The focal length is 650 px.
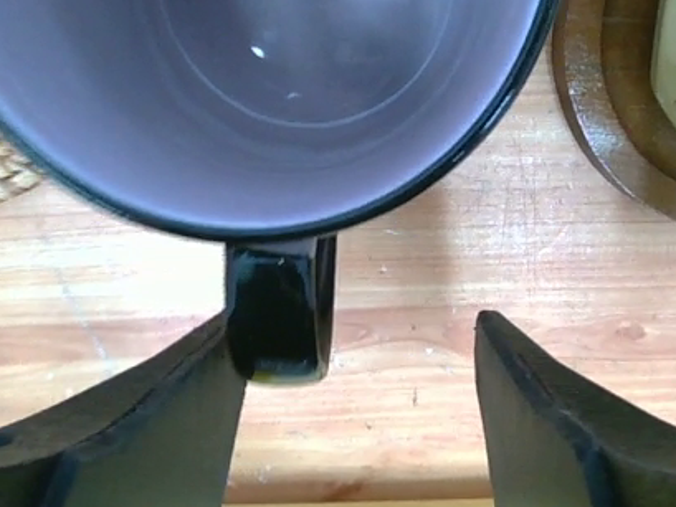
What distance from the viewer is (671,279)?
0.622 ft

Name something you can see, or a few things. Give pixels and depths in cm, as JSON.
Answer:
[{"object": "purple-grey cup", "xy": [228, 17], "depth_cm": 15.9}, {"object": "dark brown coaster", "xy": [617, 83], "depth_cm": 16.4}]

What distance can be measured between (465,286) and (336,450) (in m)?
0.071

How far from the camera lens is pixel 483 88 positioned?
8.7cm

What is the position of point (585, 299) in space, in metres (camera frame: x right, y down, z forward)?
(0.077, 0.014, 0.193)

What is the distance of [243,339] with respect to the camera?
4.32 inches

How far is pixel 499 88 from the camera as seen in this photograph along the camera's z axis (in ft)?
0.282

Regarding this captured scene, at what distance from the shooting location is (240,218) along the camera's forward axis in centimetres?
9.4

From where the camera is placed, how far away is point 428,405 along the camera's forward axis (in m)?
0.208

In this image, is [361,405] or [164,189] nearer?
[164,189]

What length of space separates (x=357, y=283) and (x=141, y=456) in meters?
0.116

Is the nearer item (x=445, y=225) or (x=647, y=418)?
(x=647, y=418)

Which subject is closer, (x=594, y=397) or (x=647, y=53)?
(x=594, y=397)

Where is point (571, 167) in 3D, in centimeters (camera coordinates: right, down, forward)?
(6.8, -2.5, 18.1)

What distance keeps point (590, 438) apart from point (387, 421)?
14.0 centimetres

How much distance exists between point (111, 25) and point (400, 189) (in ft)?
0.230

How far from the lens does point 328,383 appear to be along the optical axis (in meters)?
0.208

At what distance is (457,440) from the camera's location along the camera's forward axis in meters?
0.211
